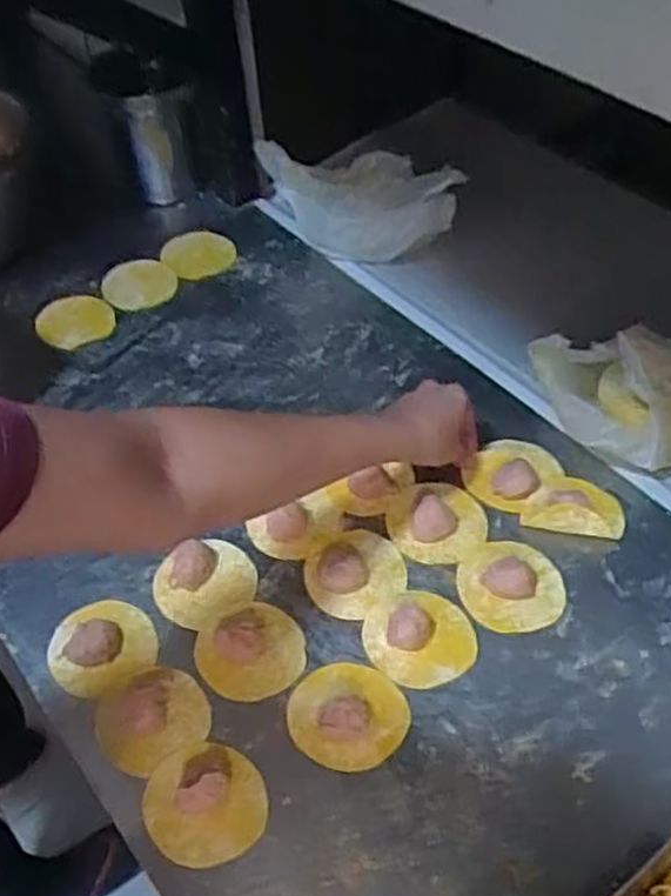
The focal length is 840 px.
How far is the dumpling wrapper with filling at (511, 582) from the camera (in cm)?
63.5
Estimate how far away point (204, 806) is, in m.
0.54
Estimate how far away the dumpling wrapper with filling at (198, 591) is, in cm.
66.0
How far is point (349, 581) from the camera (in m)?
0.66
